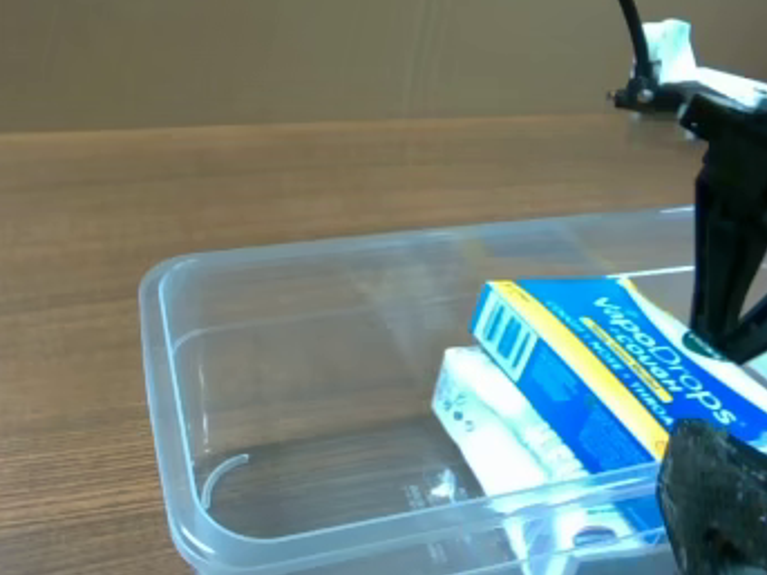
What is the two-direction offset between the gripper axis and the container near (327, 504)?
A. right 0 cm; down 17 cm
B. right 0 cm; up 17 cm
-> A.
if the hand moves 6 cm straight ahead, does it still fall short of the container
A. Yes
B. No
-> A.
